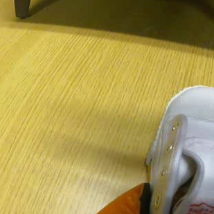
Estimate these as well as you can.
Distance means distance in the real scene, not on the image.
| distance the spot at pixel column 101, row 28 to the spot at pixel column 23, row 110 | 5 inches. |
| nearer item, the spot at pixel column 88, row 30 vs the spot at pixel column 185, row 71 | The spot at pixel column 185, row 71. |
| the spot at pixel column 23, row 110 distance from lens | 8 inches. |
